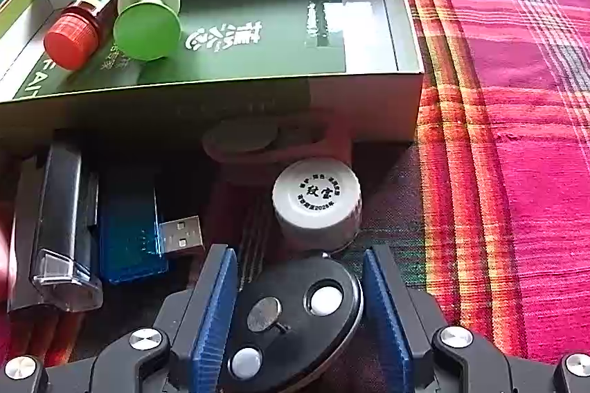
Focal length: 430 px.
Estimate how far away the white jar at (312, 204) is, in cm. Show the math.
True span: about 2.6 cm
Edges: (272, 204), (361, 204)
Span in the image = 361 - 272 = 89 px
Distance from the camera = focal length * true span / span in the image = 430 * 2.6 / 89 = 12.6 cm
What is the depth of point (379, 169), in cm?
15.2
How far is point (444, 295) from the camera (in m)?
0.119
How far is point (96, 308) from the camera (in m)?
0.127
